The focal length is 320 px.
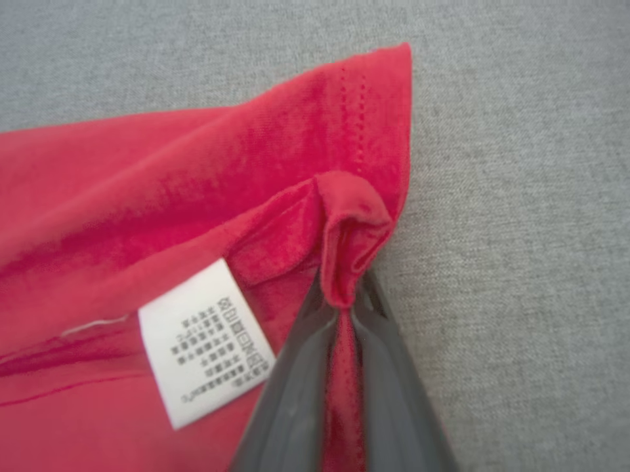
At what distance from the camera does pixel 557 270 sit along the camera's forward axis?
8.8cm

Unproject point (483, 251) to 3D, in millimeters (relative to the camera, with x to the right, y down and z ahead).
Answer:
(52, 5, 94)

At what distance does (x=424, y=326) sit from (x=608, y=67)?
0.122 meters

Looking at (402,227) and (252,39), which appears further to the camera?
(252,39)

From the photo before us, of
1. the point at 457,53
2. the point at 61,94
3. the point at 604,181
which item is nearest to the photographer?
the point at 604,181

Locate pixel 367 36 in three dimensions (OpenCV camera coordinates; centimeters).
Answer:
(2.1, -8.0, 13.3)

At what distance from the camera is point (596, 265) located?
0.086m

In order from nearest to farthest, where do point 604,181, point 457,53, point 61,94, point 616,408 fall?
point 616,408, point 604,181, point 457,53, point 61,94

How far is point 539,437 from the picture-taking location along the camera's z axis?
2.98 inches

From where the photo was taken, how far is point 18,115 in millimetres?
147

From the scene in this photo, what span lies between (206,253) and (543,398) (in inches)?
4.10

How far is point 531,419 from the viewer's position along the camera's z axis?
77 mm

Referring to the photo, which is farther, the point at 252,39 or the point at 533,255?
the point at 252,39

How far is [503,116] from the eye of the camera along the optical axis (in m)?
0.109

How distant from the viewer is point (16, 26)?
180 millimetres

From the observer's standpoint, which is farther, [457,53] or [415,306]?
[457,53]

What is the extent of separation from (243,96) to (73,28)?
0.106 metres

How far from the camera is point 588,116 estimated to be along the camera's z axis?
103 millimetres

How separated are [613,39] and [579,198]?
0.078 metres

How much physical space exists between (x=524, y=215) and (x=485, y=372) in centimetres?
5.0

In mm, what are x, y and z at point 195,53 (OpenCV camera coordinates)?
(-48, -75, 144)

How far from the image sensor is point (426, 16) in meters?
0.133

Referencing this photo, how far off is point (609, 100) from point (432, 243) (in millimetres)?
87
